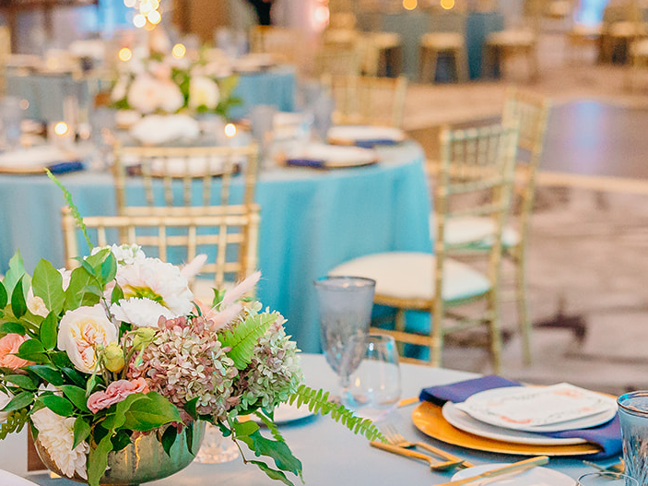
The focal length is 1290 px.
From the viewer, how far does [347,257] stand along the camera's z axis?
421cm

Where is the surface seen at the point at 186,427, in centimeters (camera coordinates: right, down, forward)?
(-15, 21, 142)

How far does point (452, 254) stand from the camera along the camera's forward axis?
15.9ft

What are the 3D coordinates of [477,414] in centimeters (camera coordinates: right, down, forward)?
(22, 25, 185)

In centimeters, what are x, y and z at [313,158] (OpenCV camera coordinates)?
(-3, -28, 421)

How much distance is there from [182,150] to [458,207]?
3868 millimetres

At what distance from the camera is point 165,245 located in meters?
3.18

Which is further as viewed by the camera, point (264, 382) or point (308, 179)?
point (308, 179)

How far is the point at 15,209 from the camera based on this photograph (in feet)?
12.9

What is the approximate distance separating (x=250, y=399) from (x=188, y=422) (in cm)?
8

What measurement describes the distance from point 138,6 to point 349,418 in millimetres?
3480

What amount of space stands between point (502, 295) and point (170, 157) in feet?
7.72

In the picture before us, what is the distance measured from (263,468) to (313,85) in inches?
137

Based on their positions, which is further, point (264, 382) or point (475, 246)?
point (475, 246)

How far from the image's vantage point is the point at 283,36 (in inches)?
329

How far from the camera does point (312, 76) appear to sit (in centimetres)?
764

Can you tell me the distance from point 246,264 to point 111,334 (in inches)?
52.9

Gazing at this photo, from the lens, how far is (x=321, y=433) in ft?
6.06

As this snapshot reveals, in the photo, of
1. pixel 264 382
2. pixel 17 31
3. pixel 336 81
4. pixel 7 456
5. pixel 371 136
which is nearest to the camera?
pixel 264 382

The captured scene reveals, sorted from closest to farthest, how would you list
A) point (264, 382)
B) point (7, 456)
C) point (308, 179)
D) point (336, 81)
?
point (264, 382) → point (7, 456) → point (308, 179) → point (336, 81)

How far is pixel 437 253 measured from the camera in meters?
3.88

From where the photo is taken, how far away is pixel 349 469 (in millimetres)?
1697

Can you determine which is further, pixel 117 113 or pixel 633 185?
pixel 633 185
